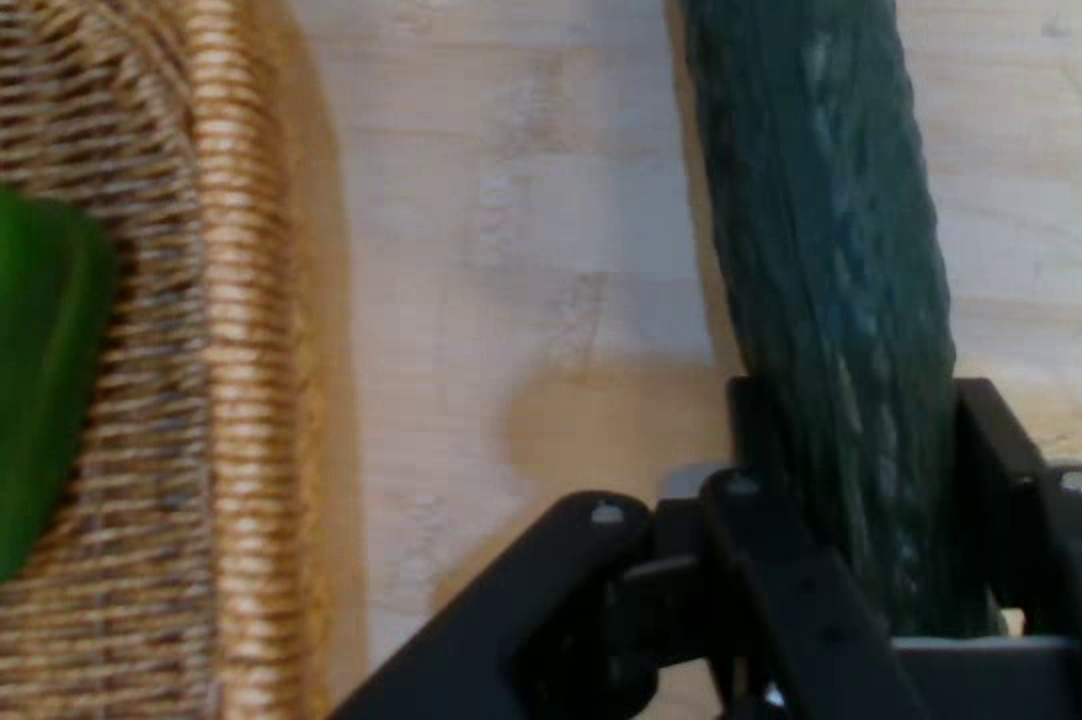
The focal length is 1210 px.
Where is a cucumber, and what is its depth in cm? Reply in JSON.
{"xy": [825, 221], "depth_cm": 16.4}
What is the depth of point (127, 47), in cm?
26.2
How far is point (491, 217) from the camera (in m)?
0.248
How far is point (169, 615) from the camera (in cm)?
24.0
